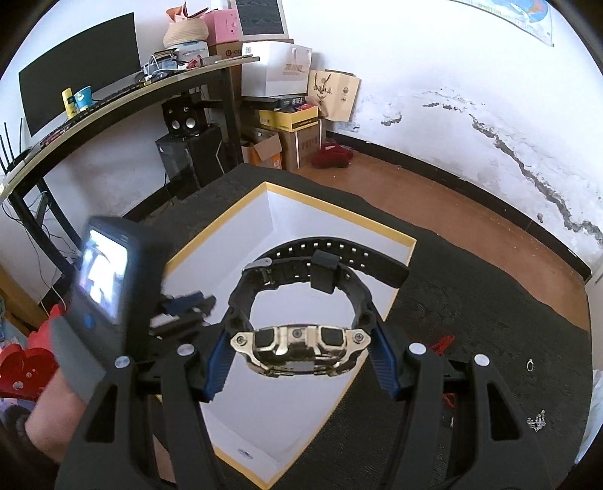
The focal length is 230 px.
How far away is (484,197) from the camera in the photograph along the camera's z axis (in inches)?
44.38

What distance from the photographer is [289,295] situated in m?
0.334

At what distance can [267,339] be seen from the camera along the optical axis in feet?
0.257

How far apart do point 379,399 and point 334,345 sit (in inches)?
9.28

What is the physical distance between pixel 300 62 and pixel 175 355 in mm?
1479

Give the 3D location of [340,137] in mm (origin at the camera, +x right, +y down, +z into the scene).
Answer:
(273, -821, 1567)

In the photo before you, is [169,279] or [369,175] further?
[369,175]

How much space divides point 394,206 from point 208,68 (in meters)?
1.084

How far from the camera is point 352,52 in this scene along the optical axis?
41.28 inches

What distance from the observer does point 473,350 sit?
0.832 feet

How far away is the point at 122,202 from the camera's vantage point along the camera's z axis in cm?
98.8

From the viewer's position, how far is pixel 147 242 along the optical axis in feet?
0.341

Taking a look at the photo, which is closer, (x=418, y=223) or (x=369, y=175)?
(x=418, y=223)

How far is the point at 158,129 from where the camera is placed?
949mm

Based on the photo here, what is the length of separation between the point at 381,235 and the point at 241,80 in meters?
1.274

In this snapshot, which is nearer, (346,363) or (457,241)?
(346,363)

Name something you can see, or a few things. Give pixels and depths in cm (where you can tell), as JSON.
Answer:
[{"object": "desk", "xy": [115, 105]}, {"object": "black watch", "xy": [302, 345], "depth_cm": 7.4}, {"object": "silver trinket", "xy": [537, 422]}, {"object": "small ring", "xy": [530, 365]}, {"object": "black mat", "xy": [471, 302], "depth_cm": 30.9}]

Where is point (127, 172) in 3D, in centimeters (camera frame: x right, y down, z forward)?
(-95.4, -40.4, 93.4)
